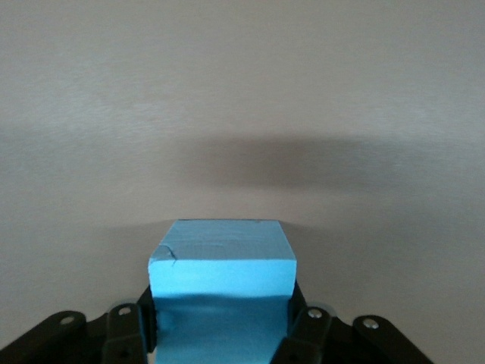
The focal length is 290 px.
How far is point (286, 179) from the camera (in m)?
0.169
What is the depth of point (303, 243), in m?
0.174
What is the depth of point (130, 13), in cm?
15.3
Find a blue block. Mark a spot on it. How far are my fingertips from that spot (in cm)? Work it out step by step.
Where the fingertips would meet: at (226, 296), depth: about 16.4 cm
Blue block: at (223, 274), depth: about 12.3 cm
Forward = object depth - fingertip depth = 12.3 - 16.4 = -4.1 cm
Right of the fingertips: about 0.1 cm
Down from the fingertips: about -2.5 cm
Straight-line distance = sqrt(forward^2 + right^2 + down^2) = sqrt((-4.1)^2 + 0.1^2 + (-2.5)^2) = 4.8 cm
